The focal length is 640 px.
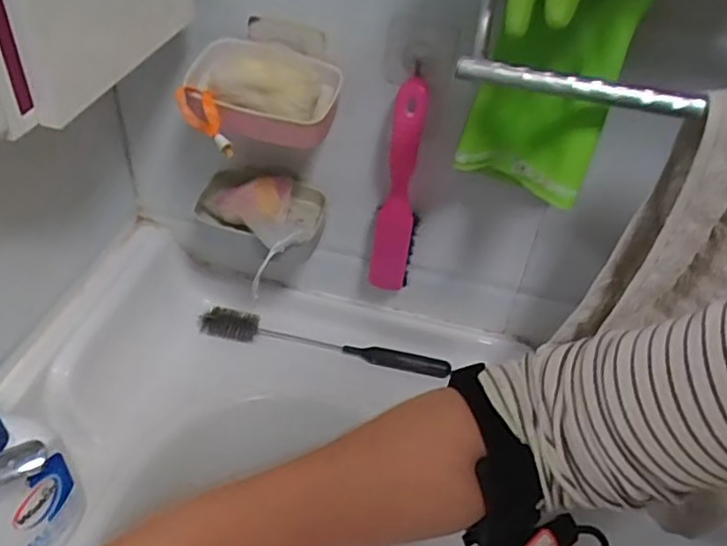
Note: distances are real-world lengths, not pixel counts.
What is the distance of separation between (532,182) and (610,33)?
11.9 centimetres

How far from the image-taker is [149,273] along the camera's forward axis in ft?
2.387

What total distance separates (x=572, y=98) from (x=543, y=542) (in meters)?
0.296

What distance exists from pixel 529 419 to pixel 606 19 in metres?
0.289

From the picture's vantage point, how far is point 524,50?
1.427 feet

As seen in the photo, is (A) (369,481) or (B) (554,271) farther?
(B) (554,271)

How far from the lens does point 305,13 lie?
73.5 cm

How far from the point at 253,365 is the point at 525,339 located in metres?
0.312

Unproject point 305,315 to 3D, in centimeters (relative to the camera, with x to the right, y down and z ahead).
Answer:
(-6.8, 5.0, 74.6)

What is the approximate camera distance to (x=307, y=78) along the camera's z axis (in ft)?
1.737

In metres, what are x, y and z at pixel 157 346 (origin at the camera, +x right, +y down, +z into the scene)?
(-0.221, 0.079, 0.685)

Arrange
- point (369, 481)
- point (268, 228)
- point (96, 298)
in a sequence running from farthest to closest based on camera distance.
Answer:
point (96, 298) → point (268, 228) → point (369, 481)

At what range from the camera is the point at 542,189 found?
0.500 meters

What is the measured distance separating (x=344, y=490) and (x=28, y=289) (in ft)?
1.484

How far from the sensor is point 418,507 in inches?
13.11

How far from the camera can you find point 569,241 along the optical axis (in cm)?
66.7

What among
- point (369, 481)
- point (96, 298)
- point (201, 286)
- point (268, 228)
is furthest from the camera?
point (201, 286)

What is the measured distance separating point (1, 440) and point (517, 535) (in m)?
0.362

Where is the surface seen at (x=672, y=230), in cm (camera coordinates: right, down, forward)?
(22.3, -3.1, 45.9)

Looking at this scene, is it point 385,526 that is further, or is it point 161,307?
point 161,307

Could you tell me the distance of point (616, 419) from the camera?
0.306 metres

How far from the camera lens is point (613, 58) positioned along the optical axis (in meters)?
0.483

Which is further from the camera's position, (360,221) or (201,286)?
(201,286)
